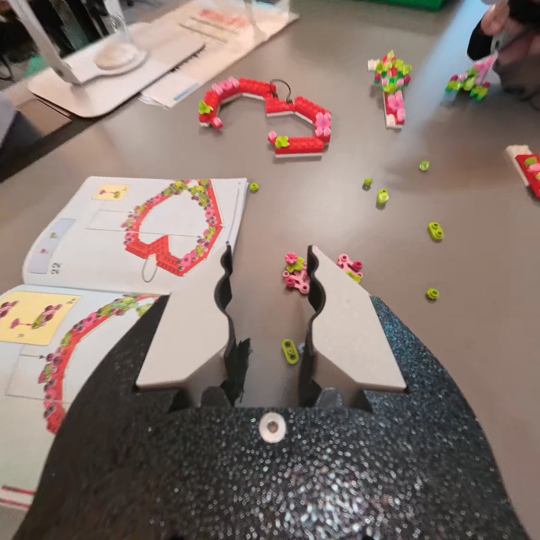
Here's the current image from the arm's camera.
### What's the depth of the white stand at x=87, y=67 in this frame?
32.7 centimeters.

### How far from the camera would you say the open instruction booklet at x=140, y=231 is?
19.8 centimeters.

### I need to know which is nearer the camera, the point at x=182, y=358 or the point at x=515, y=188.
The point at x=182, y=358.

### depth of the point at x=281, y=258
18.6 centimeters.

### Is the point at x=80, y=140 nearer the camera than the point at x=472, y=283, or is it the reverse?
The point at x=472, y=283.

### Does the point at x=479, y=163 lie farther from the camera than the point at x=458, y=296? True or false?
True.

